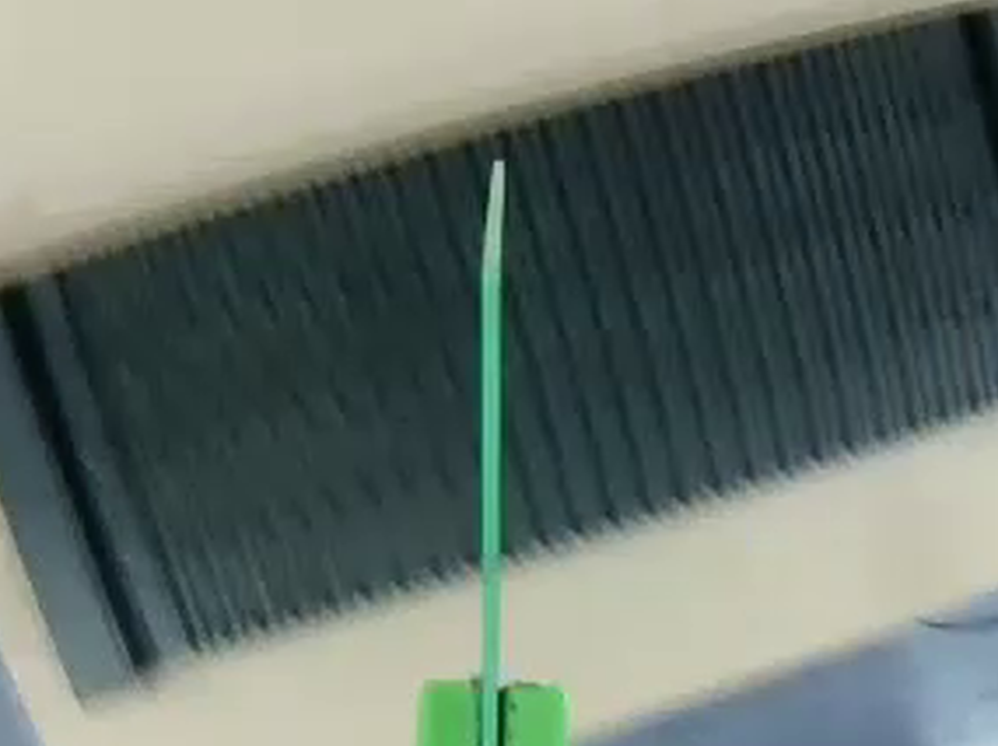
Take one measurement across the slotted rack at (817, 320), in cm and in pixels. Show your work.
True size ≈ 17.4 cm
Opposite edges: (476, 134), (599, 533)
Size in pixels = √((599 - 476)² + (533 - 134)²) = 418 px
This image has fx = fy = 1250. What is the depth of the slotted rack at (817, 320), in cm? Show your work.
Depth = focal length · true size / size in pixels = 1250 · 17.4 / 418 = 52.0 cm
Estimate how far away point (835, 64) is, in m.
0.501
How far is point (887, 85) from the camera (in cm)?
50.4
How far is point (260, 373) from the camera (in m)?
0.506
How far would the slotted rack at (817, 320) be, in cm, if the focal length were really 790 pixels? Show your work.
Depth = focal length · true size / size in pixels = 790 · 17.4 / 418 = 32.9 cm
